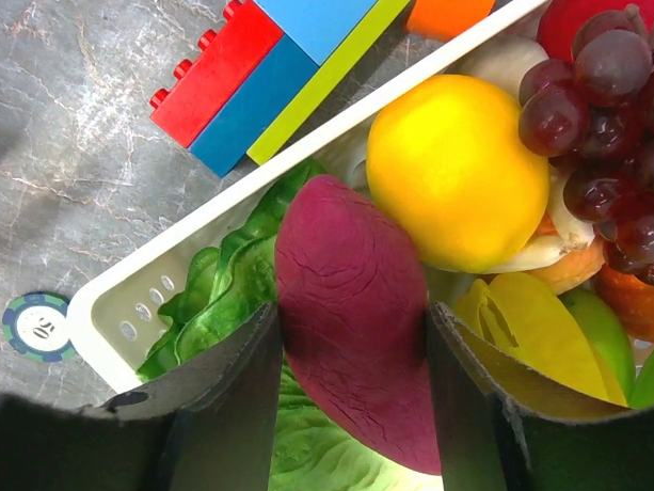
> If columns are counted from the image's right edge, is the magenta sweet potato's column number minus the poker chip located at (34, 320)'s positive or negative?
Negative
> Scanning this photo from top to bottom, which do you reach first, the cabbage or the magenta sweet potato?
The magenta sweet potato
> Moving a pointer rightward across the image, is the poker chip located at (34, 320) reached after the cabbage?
No
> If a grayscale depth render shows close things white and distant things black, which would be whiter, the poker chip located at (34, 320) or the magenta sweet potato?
The magenta sweet potato
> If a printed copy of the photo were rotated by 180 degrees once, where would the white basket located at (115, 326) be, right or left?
Right
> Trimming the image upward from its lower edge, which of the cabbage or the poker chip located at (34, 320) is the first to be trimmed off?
The cabbage
